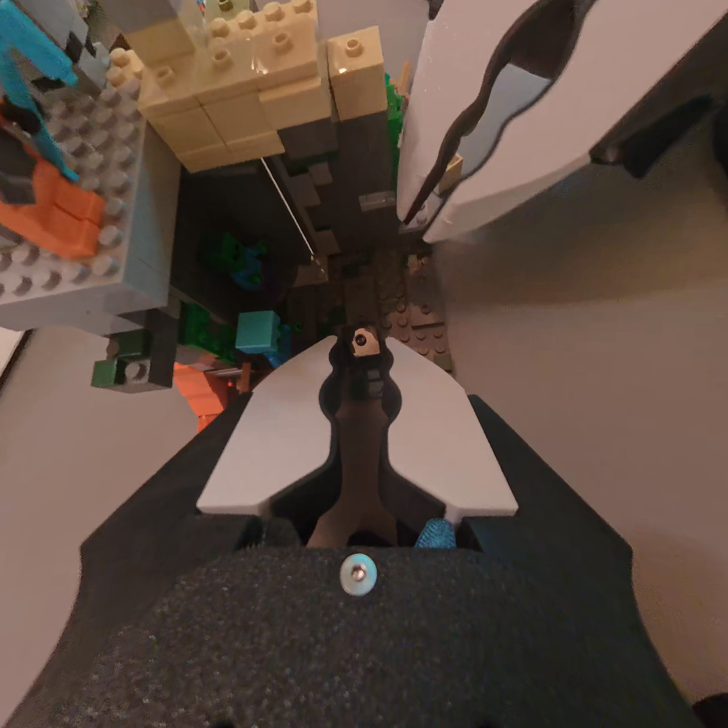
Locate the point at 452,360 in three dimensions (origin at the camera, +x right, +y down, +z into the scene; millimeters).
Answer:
(43, -2, 150)

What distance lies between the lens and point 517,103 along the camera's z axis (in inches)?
7.20

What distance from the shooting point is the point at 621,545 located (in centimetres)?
11.6

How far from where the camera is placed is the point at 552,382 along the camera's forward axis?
0.459 feet

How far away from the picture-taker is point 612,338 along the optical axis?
140mm

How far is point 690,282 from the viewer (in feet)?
0.462

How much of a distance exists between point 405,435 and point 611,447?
0.107 meters

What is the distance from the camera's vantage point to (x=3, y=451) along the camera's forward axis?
17.6 cm

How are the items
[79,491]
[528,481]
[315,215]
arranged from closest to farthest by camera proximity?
[528,481] → [315,215] → [79,491]

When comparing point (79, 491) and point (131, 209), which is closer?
point (131, 209)

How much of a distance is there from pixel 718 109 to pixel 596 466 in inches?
7.79

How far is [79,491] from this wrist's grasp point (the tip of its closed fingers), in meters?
0.170

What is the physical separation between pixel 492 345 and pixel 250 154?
12.5 cm

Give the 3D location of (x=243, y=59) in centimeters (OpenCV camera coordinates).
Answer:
(-3.0, -7.7, 7.8)

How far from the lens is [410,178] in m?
0.112

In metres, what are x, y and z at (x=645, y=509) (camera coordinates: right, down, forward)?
(0.112, 0.058, 0.122)

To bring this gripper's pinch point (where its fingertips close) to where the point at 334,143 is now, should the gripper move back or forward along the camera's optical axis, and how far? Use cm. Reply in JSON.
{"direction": "back", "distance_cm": 5.0}

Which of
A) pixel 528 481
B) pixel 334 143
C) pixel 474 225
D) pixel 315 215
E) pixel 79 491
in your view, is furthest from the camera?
pixel 79 491

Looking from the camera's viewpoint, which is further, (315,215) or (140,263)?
(315,215)

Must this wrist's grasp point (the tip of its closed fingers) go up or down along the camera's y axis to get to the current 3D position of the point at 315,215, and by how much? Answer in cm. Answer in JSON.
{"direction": "up", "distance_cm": 5.9}

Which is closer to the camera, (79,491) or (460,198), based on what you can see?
(460,198)

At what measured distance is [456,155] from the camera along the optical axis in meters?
0.164

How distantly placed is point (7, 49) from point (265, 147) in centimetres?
5.2

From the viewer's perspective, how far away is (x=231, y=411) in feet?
0.281

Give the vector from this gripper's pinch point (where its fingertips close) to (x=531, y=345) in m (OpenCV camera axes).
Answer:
(0.081, 0.000, 0.002)

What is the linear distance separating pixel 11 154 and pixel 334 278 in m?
0.120

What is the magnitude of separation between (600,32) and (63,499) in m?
0.285
